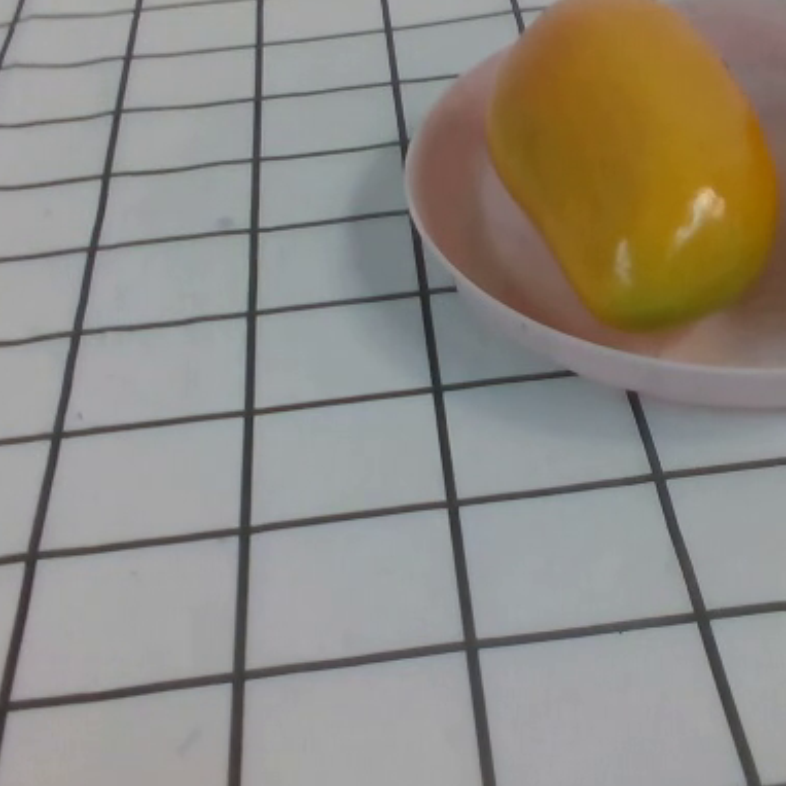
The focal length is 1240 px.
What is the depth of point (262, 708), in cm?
24.9
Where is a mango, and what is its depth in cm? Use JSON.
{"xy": [624, 140], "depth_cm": 30.0}
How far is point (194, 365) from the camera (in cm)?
32.9
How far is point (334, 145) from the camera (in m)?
0.404
